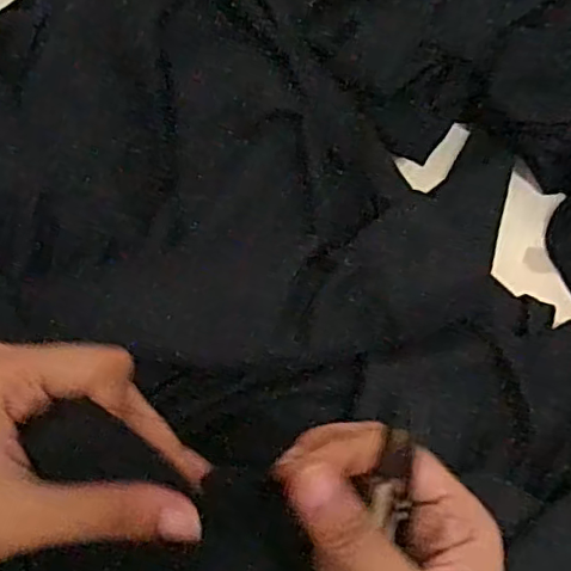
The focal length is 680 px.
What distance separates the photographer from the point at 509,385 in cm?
39.6

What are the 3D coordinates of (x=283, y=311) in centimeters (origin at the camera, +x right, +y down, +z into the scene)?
(-0.3, 1.6, 37.8)

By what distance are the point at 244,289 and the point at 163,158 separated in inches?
3.83

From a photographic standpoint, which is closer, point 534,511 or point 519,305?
point 534,511

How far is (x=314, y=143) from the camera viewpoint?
437mm

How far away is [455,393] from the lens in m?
0.385

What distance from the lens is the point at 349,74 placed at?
48.6cm

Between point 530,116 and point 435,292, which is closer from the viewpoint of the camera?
point 435,292

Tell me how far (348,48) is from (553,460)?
299 mm

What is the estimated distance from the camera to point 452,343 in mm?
399

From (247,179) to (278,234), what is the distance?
0.137 feet

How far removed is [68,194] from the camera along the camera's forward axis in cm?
39.5

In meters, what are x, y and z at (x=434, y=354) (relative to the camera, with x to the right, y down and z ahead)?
(0.082, 0.040, 0.391)

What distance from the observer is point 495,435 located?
1.250 ft

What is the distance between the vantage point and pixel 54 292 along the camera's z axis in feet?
1.220

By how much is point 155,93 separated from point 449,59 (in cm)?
21.8

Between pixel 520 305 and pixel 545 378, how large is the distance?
0.164ft

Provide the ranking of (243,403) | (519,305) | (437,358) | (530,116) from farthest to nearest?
(530,116) → (519,305) → (437,358) → (243,403)

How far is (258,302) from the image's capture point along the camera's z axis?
37.9 cm

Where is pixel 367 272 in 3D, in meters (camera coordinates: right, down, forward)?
(0.045, -0.006, 0.399)

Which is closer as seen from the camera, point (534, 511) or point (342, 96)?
point (534, 511)

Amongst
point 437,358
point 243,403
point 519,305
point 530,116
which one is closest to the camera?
point 243,403

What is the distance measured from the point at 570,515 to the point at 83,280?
290 mm
